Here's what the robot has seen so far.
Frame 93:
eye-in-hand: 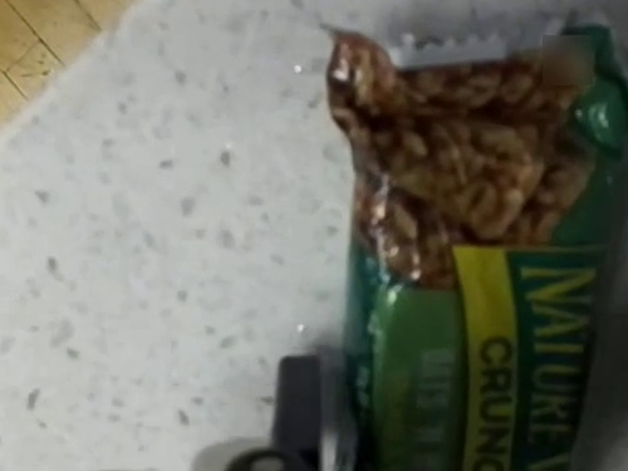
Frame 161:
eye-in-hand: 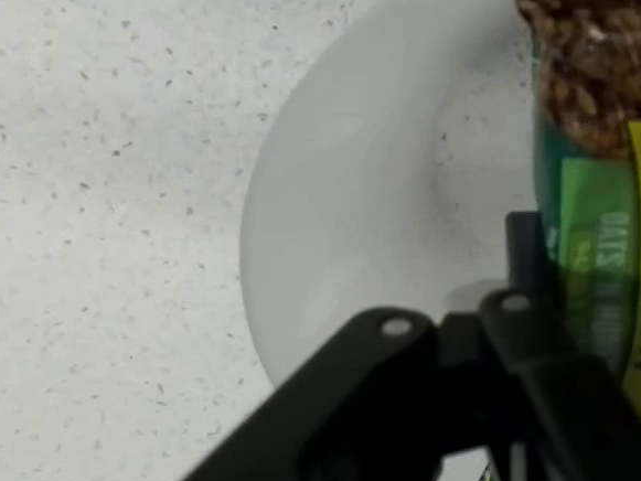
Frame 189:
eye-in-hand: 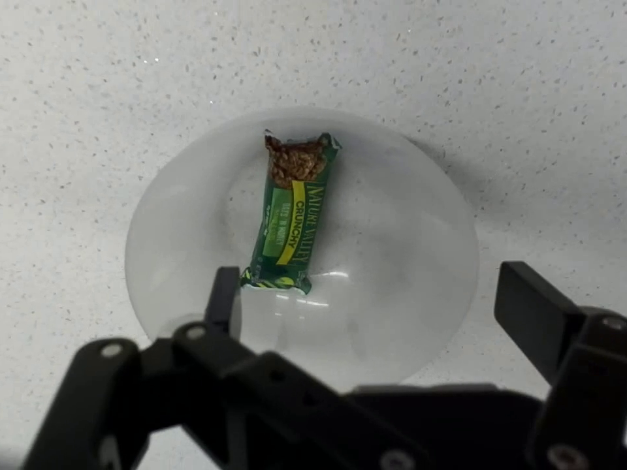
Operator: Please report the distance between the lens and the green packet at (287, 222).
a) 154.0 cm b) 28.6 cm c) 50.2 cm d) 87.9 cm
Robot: b
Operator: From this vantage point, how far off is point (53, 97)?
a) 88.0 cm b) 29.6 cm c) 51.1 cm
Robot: b
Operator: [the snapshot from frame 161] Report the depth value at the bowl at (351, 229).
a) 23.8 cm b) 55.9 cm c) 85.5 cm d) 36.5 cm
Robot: a
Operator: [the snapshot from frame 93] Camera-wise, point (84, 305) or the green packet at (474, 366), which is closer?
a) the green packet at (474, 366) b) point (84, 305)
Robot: a
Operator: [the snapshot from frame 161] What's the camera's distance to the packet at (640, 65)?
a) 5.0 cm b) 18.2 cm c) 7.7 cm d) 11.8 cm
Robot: d
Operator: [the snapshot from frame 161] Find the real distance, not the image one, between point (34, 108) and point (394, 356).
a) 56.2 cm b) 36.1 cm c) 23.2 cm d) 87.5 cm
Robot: c
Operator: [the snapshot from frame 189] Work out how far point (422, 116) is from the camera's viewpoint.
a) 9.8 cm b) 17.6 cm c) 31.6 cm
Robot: c
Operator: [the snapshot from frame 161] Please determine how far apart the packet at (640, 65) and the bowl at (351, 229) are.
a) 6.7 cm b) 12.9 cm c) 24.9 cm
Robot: b
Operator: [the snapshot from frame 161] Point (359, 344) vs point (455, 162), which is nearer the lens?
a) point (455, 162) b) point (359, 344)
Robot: b
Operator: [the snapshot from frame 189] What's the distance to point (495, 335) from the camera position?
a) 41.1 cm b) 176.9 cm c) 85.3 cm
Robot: a
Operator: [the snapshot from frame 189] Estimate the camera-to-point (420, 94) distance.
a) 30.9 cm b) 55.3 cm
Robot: a
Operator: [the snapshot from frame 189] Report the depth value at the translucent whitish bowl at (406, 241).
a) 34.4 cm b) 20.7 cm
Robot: a
